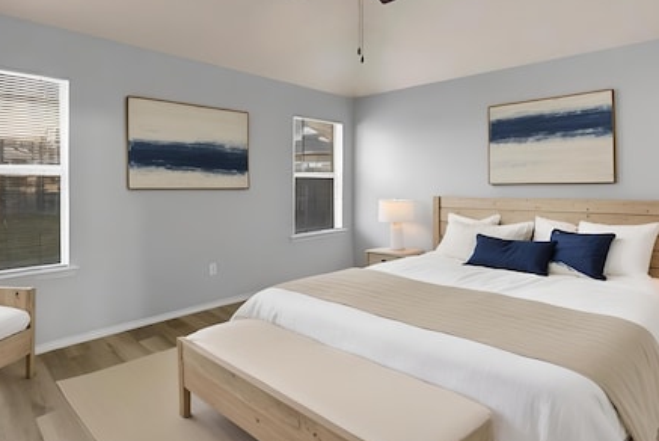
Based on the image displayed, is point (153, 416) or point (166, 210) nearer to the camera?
point (153, 416)

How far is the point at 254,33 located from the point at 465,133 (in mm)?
2381

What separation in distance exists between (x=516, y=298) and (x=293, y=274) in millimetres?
2822

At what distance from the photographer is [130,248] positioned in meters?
3.57

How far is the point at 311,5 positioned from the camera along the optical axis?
3.44 metres

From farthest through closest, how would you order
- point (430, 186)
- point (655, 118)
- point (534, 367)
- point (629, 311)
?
1. point (430, 186)
2. point (655, 118)
3. point (629, 311)
4. point (534, 367)

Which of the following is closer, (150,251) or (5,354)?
(5,354)

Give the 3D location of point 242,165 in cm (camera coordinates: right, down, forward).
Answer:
(-92, -58, 432)

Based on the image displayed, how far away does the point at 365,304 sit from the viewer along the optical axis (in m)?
2.49

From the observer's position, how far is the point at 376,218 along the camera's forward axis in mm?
5395

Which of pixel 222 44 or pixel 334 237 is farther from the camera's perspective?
pixel 334 237

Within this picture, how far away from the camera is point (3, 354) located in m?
2.50

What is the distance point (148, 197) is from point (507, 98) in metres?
3.52

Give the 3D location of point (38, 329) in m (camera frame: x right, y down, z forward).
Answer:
(-2.16, 0.80, 3.11)

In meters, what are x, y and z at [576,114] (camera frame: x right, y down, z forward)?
(2.16, -0.95, 3.76)

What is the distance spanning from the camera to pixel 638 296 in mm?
2651

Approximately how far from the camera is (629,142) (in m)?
3.57

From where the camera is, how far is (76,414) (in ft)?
7.78

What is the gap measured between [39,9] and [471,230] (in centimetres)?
387

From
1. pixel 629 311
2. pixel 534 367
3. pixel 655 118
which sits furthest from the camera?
pixel 655 118

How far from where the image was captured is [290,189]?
486 centimetres

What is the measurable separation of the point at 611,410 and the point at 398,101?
3.90 m

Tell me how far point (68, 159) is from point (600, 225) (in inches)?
165
